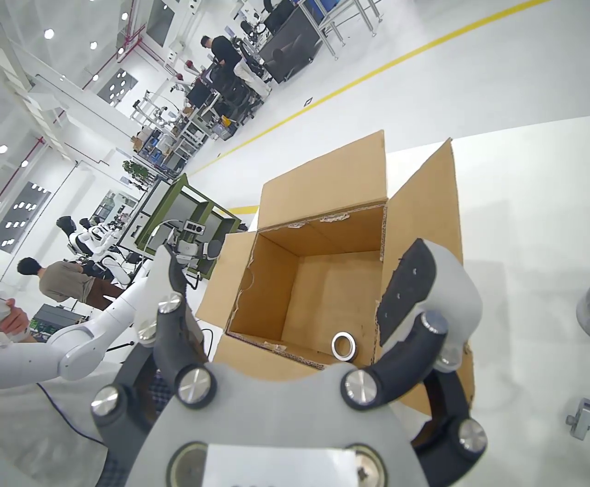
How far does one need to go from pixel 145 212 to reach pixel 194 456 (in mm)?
2145

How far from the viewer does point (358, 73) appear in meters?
2.269

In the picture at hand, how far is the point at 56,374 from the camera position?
0.454 meters

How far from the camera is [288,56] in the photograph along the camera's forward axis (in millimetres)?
3507

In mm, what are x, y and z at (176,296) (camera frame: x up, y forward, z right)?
(-25, 83, -42)

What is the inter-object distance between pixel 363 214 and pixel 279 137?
9.059 feet

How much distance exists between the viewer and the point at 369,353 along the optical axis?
375mm

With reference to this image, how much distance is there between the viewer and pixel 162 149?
202.03 inches

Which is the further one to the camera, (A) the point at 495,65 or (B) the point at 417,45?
(B) the point at 417,45

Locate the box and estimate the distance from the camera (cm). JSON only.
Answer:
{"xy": [323, 231], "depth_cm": 43.8}

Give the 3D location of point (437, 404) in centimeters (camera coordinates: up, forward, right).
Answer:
(-5.9, 6.8, 5.2)

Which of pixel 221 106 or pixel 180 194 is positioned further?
pixel 221 106

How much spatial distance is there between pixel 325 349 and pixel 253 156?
9.952ft

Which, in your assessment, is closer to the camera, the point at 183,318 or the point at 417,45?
the point at 183,318

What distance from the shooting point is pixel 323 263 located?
533mm

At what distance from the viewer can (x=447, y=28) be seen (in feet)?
5.373

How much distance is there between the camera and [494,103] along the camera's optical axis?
43.80 inches

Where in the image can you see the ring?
(344, 344)

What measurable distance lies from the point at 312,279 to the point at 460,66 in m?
1.940
